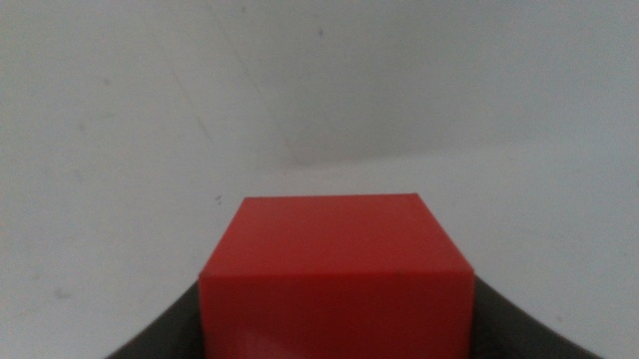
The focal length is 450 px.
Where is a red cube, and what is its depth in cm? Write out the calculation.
Pixel: (334, 269)
Edge pixels: (200, 276), (474, 276)
Size in the image = 474 - 200 = 274 px
True size ~ 5.7 cm
Distance = focal length * true size / size in the image = 450 * 5.7 / 274 = 9.4 cm
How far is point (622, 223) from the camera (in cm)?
18.8
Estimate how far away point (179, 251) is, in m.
0.18
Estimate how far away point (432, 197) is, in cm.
18.1
